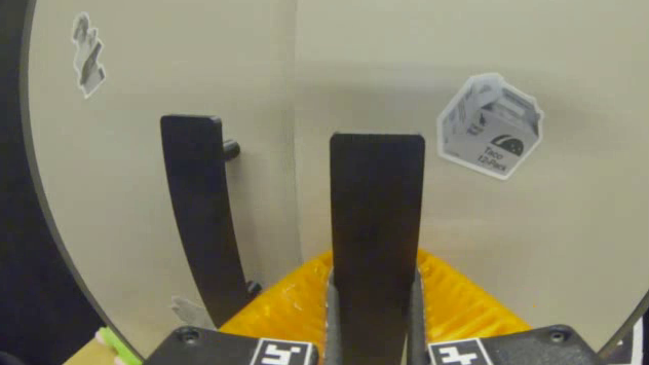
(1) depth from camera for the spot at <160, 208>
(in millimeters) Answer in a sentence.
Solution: The spot at <160, 208> is at a depth of 189 millimeters.
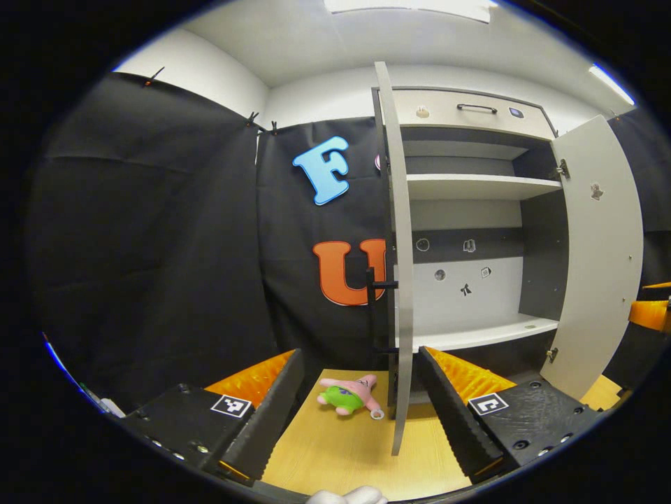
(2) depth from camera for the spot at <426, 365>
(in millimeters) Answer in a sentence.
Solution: The spot at <426, 365> is at a depth of 122 millimeters.
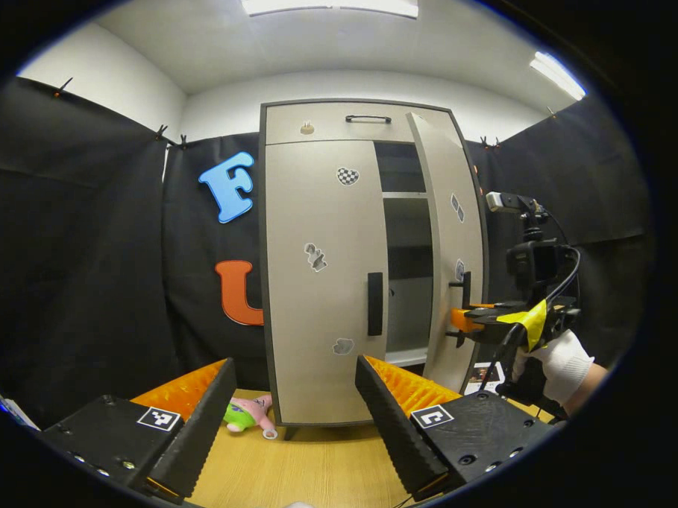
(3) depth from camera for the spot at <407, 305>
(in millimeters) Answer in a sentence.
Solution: The spot at <407, 305> is at a depth of 766 millimeters.
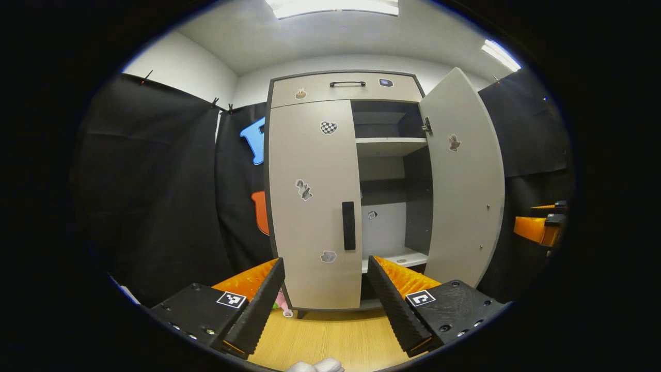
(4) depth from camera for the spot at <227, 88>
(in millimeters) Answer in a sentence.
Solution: The spot at <227, 88> is at a depth of 1197 millimeters.
